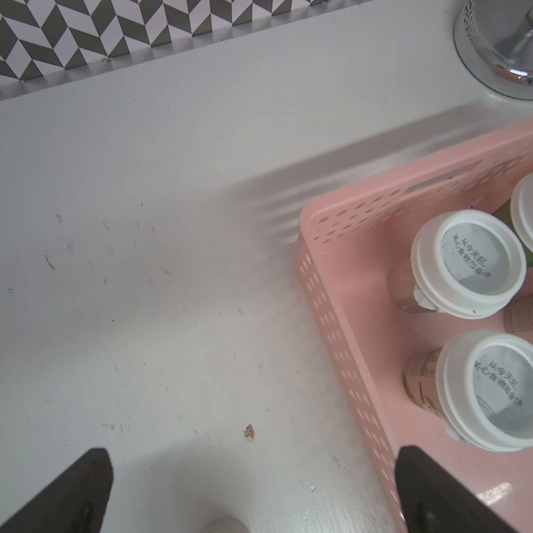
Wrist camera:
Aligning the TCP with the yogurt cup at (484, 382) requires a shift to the right.
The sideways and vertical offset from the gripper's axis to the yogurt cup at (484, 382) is 160 mm right and 52 mm down.
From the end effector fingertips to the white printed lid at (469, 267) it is 213 mm.
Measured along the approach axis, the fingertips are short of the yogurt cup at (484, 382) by 81 mm.
